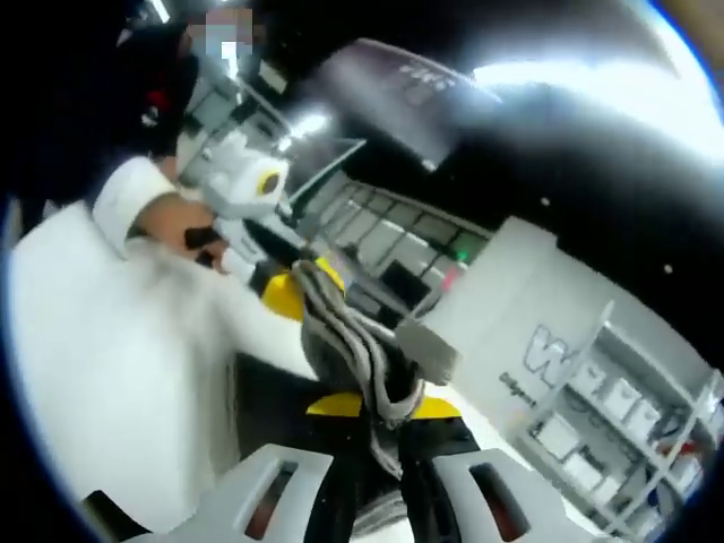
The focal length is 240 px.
quick check: the point at (543, 369) or the point at (507, 273) closer to cam? Use a full sentence.
Depth-wise, of the point at (543, 369) and the point at (507, 273), the nearer is the point at (543, 369).
Order the point at (282, 320) and the point at (479, 406) by distance to the camera: which is closest? Use a full sentence.
Looking at the point at (282, 320) and the point at (479, 406), what sits nearer the lens is the point at (282, 320).
Which is farther away in this picture, the point at (492, 376) or the point at (450, 112)? Use a full sentence.
Comparing the point at (450, 112) and the point at (492, 376), the more distant object is the point at (492, 376).
